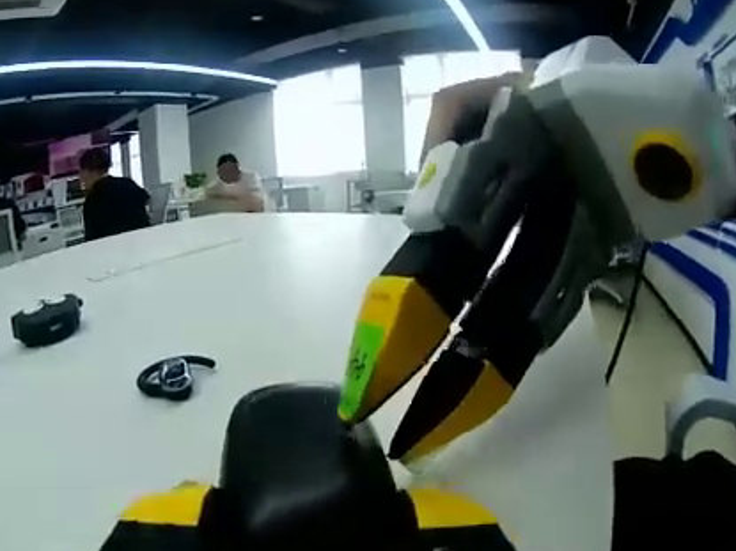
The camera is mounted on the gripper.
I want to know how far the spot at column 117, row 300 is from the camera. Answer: Roughly 34.0cm.
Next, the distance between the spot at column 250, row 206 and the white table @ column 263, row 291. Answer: Roughly 310.7cm.
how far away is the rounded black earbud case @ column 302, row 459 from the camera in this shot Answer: Roughly 9.4cm.
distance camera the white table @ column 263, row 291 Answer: Roughly 35.9cm.
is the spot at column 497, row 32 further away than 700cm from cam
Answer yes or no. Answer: No.
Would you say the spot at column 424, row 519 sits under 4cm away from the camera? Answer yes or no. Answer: No.
